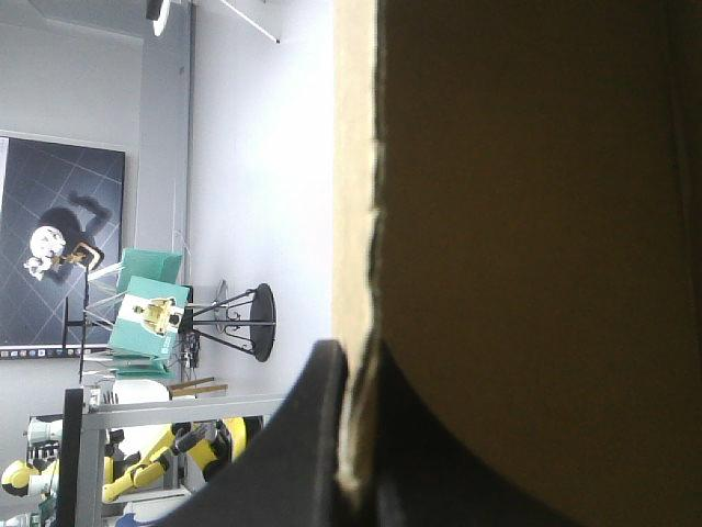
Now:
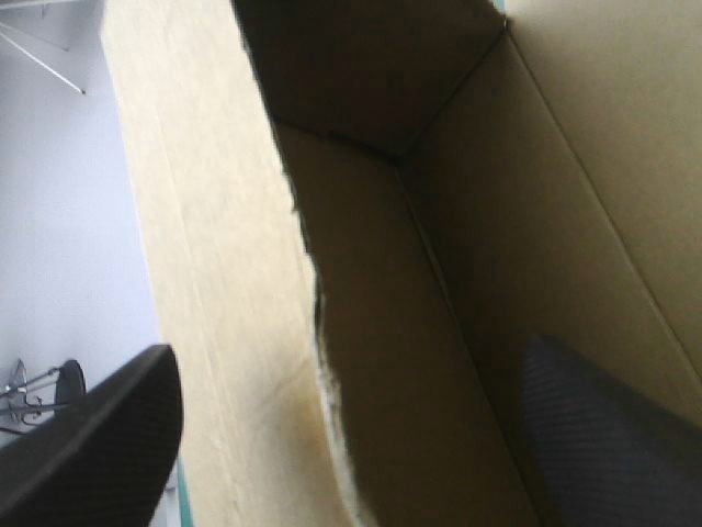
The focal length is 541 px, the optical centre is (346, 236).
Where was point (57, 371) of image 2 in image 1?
[252, 292]
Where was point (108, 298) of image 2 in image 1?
[295, 231]
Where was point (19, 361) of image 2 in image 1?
[223, 282]
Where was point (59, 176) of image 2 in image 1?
[257, 116]
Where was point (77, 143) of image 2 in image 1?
[272, 85]
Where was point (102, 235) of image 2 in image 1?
[292, 172]
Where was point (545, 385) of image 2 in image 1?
on the gripper
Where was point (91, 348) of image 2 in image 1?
[280, 275]
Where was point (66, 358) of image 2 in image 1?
[260, 282]
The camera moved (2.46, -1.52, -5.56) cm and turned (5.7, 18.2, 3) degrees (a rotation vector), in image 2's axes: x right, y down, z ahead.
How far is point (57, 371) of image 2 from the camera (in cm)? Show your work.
In image 1: (252, 292)
Lens distortion: small
With the camera's turn undone = (252, 292) rotated by (-5.7, -18.2, -3) degrees = (59, 368)
Disparity in y = 368 - 371 = -3 px, too small to triangulate
Estimated depth: about 300.2 cm
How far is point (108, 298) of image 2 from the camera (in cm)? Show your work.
In image 1: (295, 231)
Lens distortion: small
With the camera's turn undone = (295, 231) rotated by (-5.7, -18.2, -3) degrees = (110, 295)
Disparity in y = 295 - 298 = -3 px, too small to triangulate
Estimated depth: about 261.2 cm
